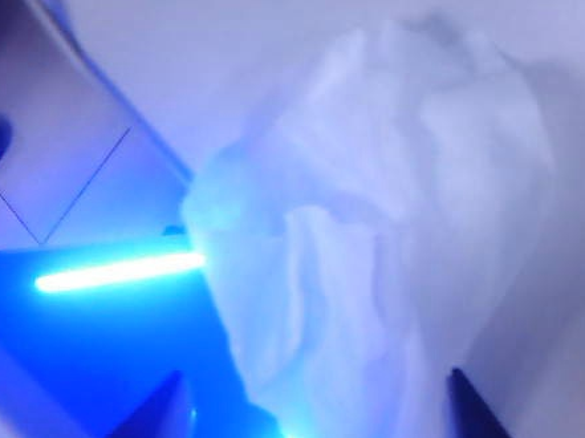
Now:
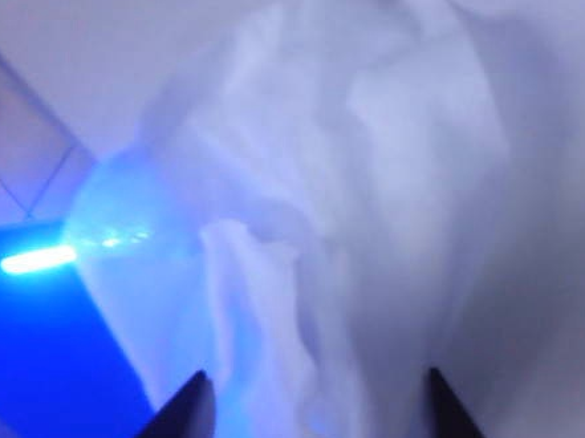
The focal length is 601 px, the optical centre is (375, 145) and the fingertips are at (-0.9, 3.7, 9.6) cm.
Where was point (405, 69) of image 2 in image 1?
[460, 95]
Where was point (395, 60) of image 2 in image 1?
[452, 88]
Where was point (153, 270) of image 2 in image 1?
[244, 243]
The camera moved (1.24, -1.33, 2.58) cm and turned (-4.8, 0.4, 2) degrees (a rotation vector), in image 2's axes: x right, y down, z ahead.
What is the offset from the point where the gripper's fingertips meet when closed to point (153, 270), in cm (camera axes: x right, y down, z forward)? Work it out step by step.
Match in image 1: (244, 243)
Lens distortion: small
With the camera's turn undone = (244, 243) rotated by (4.8, -0.4, -2) degrees = (244, 197)
Parallax in x = 244 - 153 = 91 px
Pixels from centre = 244 - 375 = -131 px
Depth = (focal length · move right - pixels from centre · move ahead) / parallax = (601 · 1.24 - (-131) · 2.58) / 91 = (745.24 - (-337.98)) / 91 = 1083.22 / 91 = 11.9 cm
Right of the camera = (x - centre x) · depth / focal length = (153 - 375) · 11.9 / 601 = -4.4 cm
Down from the camera = (y - centre y) · depth / focal length = (270 - 145) · 11.9 / 601 = 2.5 cm
From the fingertips = (right, down, depth) - fingertips = (-4.4, 2.5, 11.9) - (-0.9, 3.7, 9.6) = (-3.5, -1.2, 2.3) cm
Is that point where the fingertips would close? no
